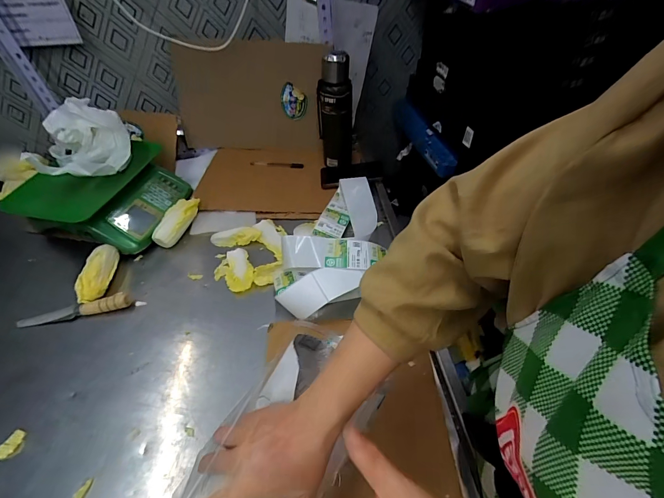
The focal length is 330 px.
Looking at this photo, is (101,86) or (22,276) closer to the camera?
(22,276)

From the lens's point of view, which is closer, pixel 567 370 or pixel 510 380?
pixel 567 370

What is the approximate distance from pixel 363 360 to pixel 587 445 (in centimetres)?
16.6

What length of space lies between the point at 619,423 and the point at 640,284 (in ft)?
0.241

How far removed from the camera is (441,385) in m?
0.499

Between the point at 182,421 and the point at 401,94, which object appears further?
the point at 401,94

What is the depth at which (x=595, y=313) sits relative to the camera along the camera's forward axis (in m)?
0.204

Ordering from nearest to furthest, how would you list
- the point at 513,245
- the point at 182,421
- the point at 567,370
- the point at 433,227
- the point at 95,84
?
the point at 567,370, the point at 513,245, the point at 433,227, the point at 182,421, the point at 95,84

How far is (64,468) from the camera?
1.502 ft

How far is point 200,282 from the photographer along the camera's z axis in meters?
0.664

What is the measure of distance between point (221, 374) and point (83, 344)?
267mm

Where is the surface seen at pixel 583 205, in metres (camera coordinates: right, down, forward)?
(0.154, -0.027, 0.203)

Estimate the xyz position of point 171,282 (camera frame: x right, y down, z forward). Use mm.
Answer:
(-321, 67, 664)

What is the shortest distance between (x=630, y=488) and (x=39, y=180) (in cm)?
91.6

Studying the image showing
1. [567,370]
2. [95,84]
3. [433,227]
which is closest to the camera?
[567,370]

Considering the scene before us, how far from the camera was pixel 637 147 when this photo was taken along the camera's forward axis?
0.177m

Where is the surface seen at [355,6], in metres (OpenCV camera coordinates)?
(0.053, -0.557, 0.767)

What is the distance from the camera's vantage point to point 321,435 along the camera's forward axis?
0.935 ft

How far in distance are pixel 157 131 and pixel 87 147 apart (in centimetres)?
19.8

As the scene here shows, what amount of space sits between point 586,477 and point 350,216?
607 mm

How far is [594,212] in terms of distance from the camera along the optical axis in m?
0.202

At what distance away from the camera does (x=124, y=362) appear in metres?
0.561

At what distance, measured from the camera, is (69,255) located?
73.2 cm
